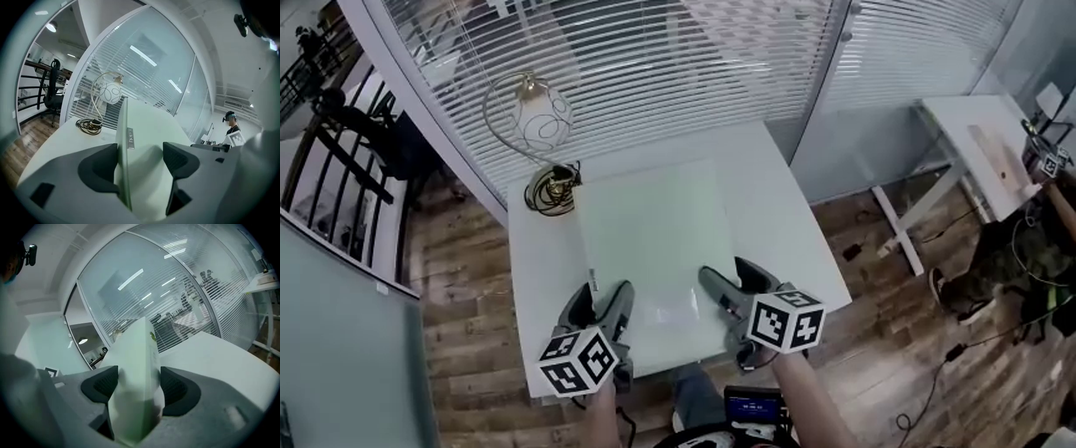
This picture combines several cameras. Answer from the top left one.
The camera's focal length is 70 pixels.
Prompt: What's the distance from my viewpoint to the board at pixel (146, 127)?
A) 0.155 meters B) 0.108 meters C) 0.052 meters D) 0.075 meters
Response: B)

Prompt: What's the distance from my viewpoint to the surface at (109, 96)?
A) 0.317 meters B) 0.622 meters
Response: A)

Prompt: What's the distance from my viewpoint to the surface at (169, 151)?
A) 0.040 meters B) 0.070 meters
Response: B)

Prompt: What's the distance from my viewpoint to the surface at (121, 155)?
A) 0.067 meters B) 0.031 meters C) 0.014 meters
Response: A)

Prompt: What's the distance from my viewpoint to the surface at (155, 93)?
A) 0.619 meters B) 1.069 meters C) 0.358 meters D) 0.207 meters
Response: A)

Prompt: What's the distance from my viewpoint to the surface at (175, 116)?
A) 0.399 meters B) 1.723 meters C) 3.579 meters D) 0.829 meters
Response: D)

